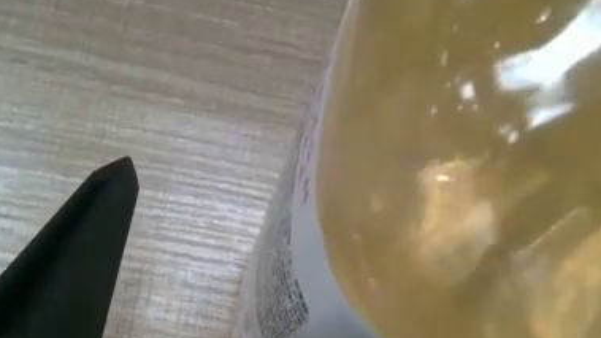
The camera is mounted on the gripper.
**Which of these two is further from the camera: the surface at 308,75, the surface at 2,110?**
the surface at 308,75

**Please report the distance between the lens and the surface at 32,18. (Unit: inches) A rough figure will do.**
approximately 7 in

**camera to the surface at 205,43 distance pls
(Unit: inches) A rough figure will do.**
approximately 8 in

**Can you measure the surface at 32,18 to the surface at 27,75 in inches? A rough figure will do.**
approximately 1 in

**What is the depth value of the surface at 124,53 in inches? A rough figure will do.**
approximately 8 in

**Report the depth value at the surface at 27,75. (Unit: inches) A rough figure will do.**
approximately 7 in

